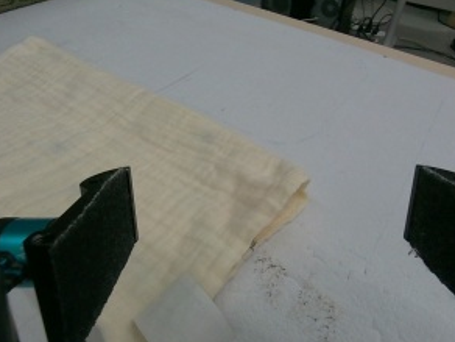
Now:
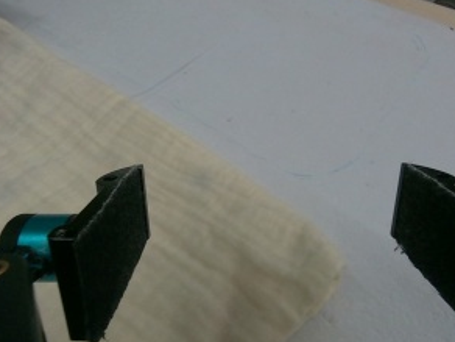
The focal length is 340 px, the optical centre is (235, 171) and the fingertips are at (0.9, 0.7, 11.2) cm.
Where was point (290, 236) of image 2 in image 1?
[272, 166]
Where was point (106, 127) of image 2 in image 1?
[132, 108]
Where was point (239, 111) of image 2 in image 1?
[231, 101]
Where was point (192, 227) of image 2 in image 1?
[202, 165]
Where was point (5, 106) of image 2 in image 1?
[50, 96]
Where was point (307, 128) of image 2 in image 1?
[281, 114]
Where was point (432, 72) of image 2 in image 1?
[371, 83]
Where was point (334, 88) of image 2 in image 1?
[299, 91]
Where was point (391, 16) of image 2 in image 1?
[341, 48]
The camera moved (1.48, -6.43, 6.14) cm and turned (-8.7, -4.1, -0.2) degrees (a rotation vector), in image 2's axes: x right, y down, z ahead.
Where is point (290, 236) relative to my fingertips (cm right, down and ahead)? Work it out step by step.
In image 1: (272, 166)
Lens distortion: small
With the camera's turn undone = (272, 166) rotated by (8.7, 4.1, 0.2) degrees = (298, 114)
Disparity in y = 114 - 236 = -122 px
Pixels from centre = 114 - 171 = -57 px
Depth = (focal length * move down - pixels from centre * move ahead) / disparity = (340 * (-6.43) - (-57) * 6.14) / (-122) = (-2186.2 - (-349.98)) / (-122) = -1836.22 / (-122) = 15.1 cm
Right of the camera = (x - centre x) * depth / focal length = (290 - 235) * 15.1 / 340 = 2.4 cm
Down from the camera = (y - centre y) * depth / focal length = (236 - 171) * 15.1 / 340 = 2.9 cm
Offset = (right, down, depth) - fingertips = (2.4, 2.9, 15.1) - (0.9, 0.7, 11.2) = (1.5, 2.2, 3.9) cm
Is that point where the fingertips would close? no
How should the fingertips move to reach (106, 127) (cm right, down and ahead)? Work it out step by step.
In image 1: (132, 108)
Lens distortion: small
With the camera's turn undone = (132, 108) rotated by (8.7, 4.1, 0.2) degrees = (155, 54)
Disparity in y = 54 - 127 = -73 px
Pixels from centre = 54 - 171 = -117 px
Depth = (focal length * move down - pixels from centre * move ahead) / disparity = (340 * (-6.43) - (-117) * 6.14) / (-73) = (-2186.2 - (-718.38)) / (-73) = -1467.82 / (-73) = 20.1 cm
Right of the camera = (x - centre x) * depth / focal length = (106 - 235) * 20.1 / 340 = -7.6 cm
Down from the camera = (y - centre y) * depth / focal length = (127 - 171) * 20.1 / 340 = -2.6 cm
Offset = (right, down, depth) - fingertips = (-7.6, -2.6, 20.1) - (0.9, 0.7, 11.2) = (-8.5, -3.3, 8.9) cm
Is that point where the fingertips would close? no
